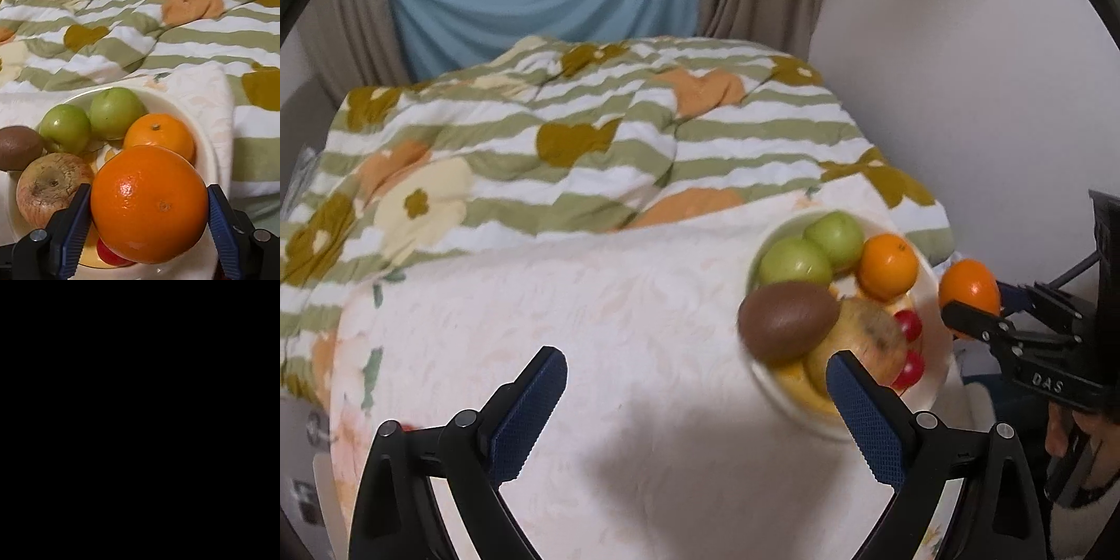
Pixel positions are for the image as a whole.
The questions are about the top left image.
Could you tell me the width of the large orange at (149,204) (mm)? About 53 millimeters
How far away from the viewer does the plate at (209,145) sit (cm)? About 18.9 centimeters
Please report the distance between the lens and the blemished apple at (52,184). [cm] About 15.8 centimeters
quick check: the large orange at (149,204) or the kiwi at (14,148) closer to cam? The large orange
